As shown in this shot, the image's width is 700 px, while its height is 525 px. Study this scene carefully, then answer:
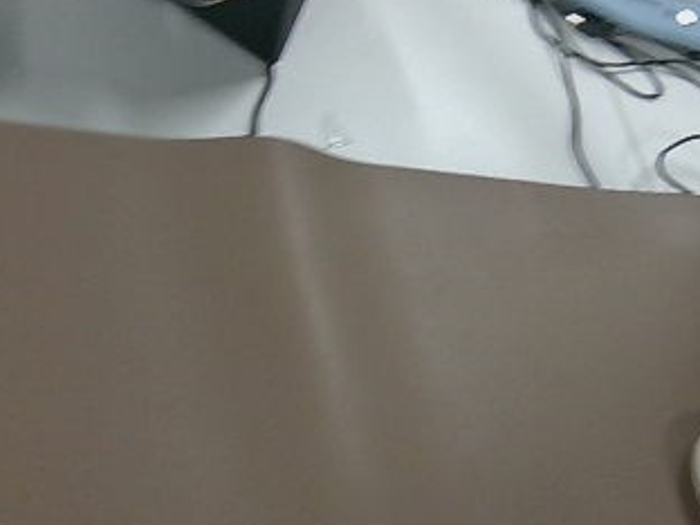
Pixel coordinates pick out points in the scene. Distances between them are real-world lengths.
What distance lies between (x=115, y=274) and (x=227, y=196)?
70 mm

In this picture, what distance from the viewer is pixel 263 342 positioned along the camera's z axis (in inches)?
17.91

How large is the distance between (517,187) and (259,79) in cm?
18.5

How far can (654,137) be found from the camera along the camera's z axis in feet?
2.63

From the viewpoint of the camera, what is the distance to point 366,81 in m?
0.70

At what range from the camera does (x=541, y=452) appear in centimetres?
48.2

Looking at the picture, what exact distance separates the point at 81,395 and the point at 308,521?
0.10 meters

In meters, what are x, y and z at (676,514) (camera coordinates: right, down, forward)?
(0.156, 0.121, 0.493)

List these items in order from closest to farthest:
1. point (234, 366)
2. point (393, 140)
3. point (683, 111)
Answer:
point (234, 366), point (393, 140), point (683, 111)

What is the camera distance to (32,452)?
1.292 feet

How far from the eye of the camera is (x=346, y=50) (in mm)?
711

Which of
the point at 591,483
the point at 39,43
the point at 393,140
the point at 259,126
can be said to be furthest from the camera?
the point at 393,140

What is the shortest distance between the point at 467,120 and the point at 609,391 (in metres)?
0.27

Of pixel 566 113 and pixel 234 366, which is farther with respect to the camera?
pixel 566 113

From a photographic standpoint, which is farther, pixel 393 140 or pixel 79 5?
pixel 393 140

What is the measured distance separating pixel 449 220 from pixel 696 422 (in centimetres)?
16.4

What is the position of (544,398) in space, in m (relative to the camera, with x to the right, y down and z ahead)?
(0.093, 0.065, 0.498)

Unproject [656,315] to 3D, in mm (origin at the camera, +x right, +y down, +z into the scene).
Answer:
(166, 29, 558)

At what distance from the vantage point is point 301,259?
48.5 centimetres

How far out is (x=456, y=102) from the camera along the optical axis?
2.394 feet

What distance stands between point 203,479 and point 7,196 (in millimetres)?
143

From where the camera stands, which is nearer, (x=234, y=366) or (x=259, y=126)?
(x=234, y=366)

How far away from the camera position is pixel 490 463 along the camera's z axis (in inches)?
18.39
